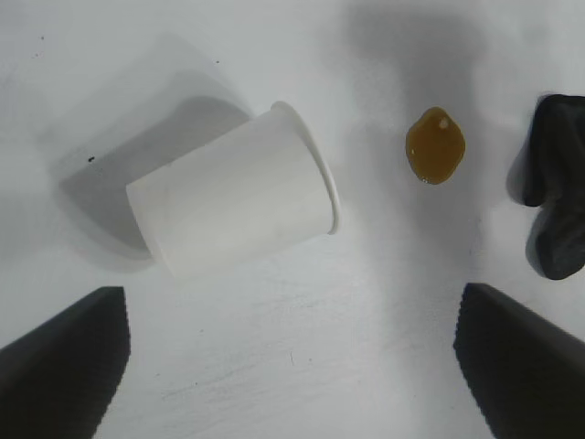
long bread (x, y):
Not visible
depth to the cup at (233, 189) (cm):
19
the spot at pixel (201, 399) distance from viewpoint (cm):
25
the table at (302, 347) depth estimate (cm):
27
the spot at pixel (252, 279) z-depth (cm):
25
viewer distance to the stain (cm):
29
